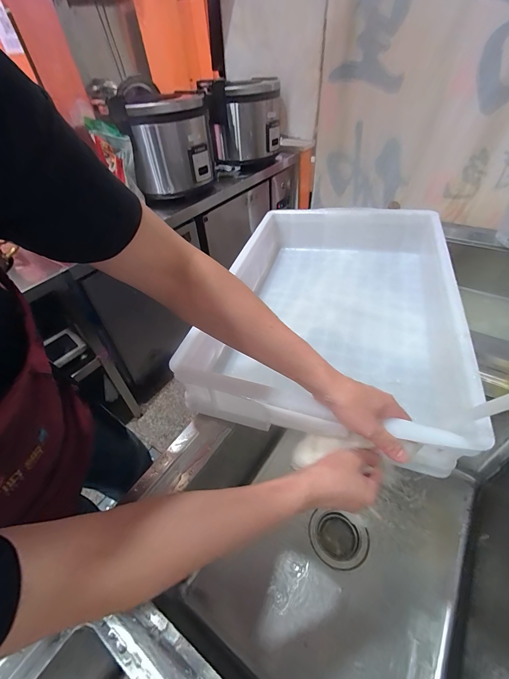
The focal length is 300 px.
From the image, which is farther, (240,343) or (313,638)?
(313,638)

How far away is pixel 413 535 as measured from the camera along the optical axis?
0.58m

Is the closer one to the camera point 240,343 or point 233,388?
point 240,343

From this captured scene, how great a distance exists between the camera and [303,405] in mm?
387

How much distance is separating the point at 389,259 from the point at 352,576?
27.44 inches

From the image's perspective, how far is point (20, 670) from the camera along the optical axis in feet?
1.00

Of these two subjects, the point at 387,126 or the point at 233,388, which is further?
the point at 387,126

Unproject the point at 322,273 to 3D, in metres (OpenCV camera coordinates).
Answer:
(0.175, -0.168, 0.768)

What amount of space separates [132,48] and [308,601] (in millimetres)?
2608

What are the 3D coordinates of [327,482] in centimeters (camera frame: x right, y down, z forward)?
(8.3, 16.2, 34.0)

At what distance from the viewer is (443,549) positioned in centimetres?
55.6

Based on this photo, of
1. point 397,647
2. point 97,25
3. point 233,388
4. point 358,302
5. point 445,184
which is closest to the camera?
point 233,388

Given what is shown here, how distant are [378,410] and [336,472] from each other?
86 mm

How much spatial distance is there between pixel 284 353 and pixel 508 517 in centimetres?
57.7

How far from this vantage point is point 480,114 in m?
1.16

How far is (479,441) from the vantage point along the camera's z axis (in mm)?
339

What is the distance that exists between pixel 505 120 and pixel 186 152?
121.9 centimetres

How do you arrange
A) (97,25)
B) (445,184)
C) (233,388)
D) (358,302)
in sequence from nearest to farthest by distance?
(233,388) → (358,302) → (445,184) → (97,25)

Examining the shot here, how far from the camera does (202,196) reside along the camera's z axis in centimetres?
138.6

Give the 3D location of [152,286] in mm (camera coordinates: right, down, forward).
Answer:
(-111, -58, 325)

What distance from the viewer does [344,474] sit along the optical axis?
34.7cm

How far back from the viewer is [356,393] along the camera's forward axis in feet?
1.13

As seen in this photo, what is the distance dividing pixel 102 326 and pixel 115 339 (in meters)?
0.08
